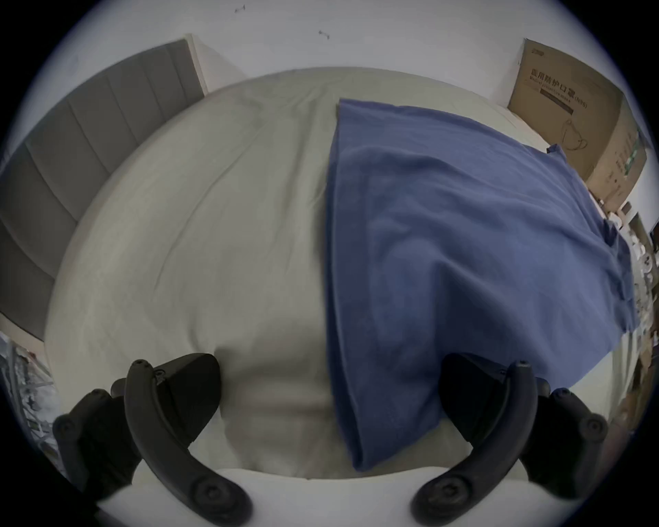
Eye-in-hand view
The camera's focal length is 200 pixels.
<question>Guess how far the surface at (199, 153) is from the lens. A rough figure will do. Say it as you would aloud.</question>
<answer>Sixteen centimetres</answer>
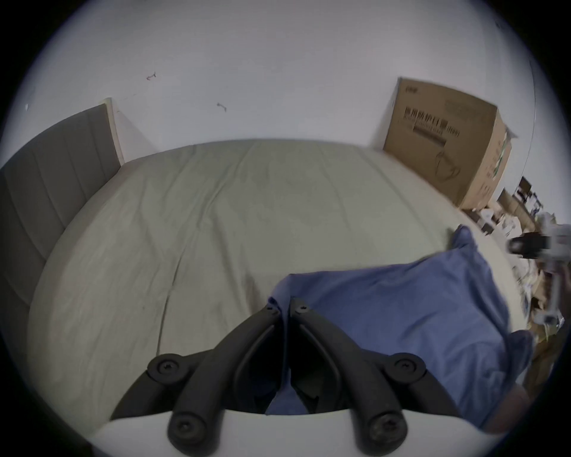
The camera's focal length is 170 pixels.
<question>Guess how far the surface at (293, 102) is from the lens. A rough figure will do. Say it as you would aloud.</question>
<answer>Sixty-four centimetres</answer>
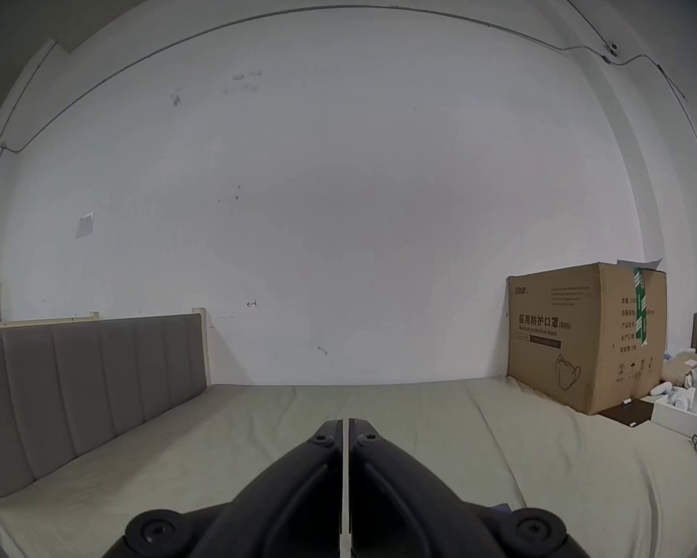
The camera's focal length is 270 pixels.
<question>Guess how far the surface at (158, 366) is from the lens. A rough figure will do. Say it as you would aloud.</question>
<answer>Seventy-eight centimetres</answer>
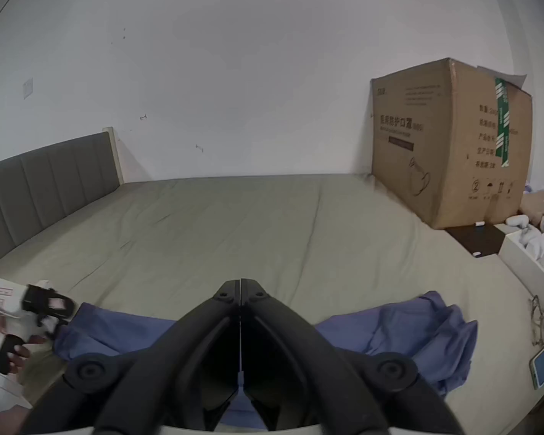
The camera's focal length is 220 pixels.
<question>Guess how far the surface at (135, 36) is from the lens. A rough figure will do. Say it as you would aloud.</question>
<answer>Seventy-six centimetres</answer>
